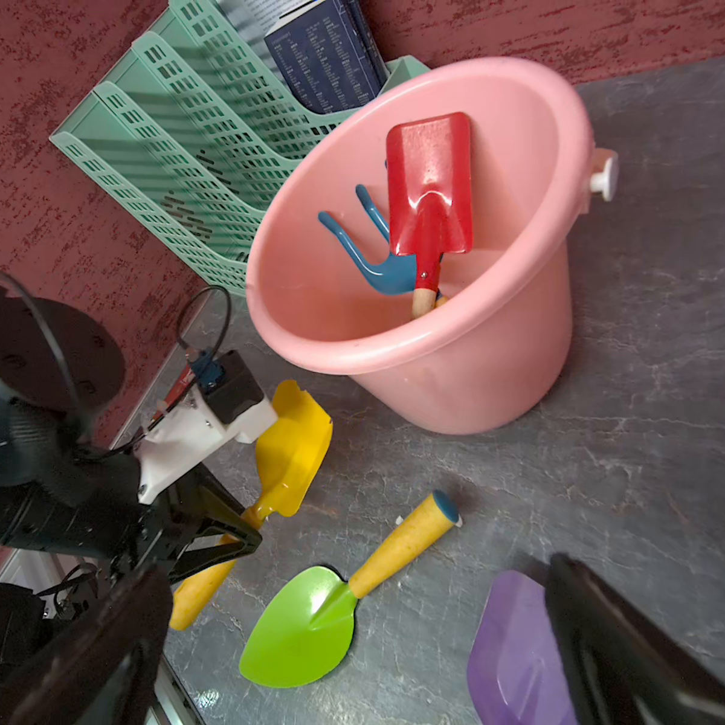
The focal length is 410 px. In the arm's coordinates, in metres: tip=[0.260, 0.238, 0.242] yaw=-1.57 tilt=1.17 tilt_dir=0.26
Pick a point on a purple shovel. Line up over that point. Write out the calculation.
Purple shovel: pixel (519, 690)
Where the gripper would land: (539, 645)
Offset right in the image ≈ -0.019 m
Offset up in the image ≈ -0.021 m
Image right, in the arm's axes = (cos(yaw), sin(yaw)) = (cos(-1.57), sin(-1.57)) = (0.001, -1.000)
Image up, in the arm's axes = (-sin(yaw), cos(yaw)) = (1.000, 0.001)
Move = offset right × image right + offset up × image up = -0.019 × (0.001, -1.000) + (-0.021) × (1.000, 0.001) = (-0.021, 0.019) m
Goal = tip + move = (0.260, 0.238) + (-0.021, 0.019) = (0.239, 0.257) m
Distance to move = √((-0.021)² + 0.019²) = 0.028 m
Already lined up (within 0.02 m)? 0.028 ≥ 0.02, so no
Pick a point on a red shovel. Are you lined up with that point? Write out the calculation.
Red shovel: pixel (430, 154)
Where the gripper would land: (539, 645)
Offset right in the image ≈ 0.019 m (measured in the arm's xy plane; from this camera angle, the point appears left of the landing spot)
Offset up in the image ≈ 0.272 m
Image right, in the arm's axes = (cos(yaw), sin(yaw)) = (cos(-1.57), sin(-1.57)) = (0.001, -1.000)
Image up, in the arm's axes = (-sin(yaw), cos(yaw)) = (1.000, 0.001)
Move = offset right × image right + offset up × image up = 0.019 × (0.001, -1.000) + 0.272 × (1.000, 0.001) = (0.272, -0.019) m
Goal = tip + move = (0.260, 0.238) + (0.272, -0.019) = (0.532, 0.219) m
Distance to move = √(0.272² + (-0.019)²) = 0.273 m
Lined up (within 0.02 m)? 0.273 ≥ 0.02, so no
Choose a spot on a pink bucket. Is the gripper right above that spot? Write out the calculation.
Pink bucket: pixel (466, 366)
Where the gripper would land: (539, 645)
Offset right in the image ≈ 0.012 m (measured in the arm's xy plane; from this camera angle, the point appears left of the landing spot)
Offset up in the image ≈ 0.115 m
Image right, in the arm's axes = (cos(yaw), sin(yaw)) = (cos(-1.57), sin(-1.57)) = (0.001, -1.000)
Image up, in the arm's axes = (-sin(yaw), cos(yaw)) = (1.000, 0.001)
Move = offset right × image right + offset up × image up = 0.012 × (0.001, -1.000) + 0.115 × (1.000, 0.001) = (0.115, -0.012) m
Goal = tip + move = (0.260, 0.238) + (0.115, -0.012) = (0.375, 0.226) m
Distance to move = √(0.115² + (-0.012)²) = 0.116 m
Lined up (within 0.02 m)? 0.116 ≥ 0.02, so no
